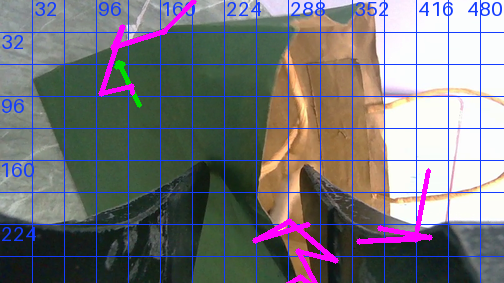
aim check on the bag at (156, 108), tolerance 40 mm no
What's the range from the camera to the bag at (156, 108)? 162 mm
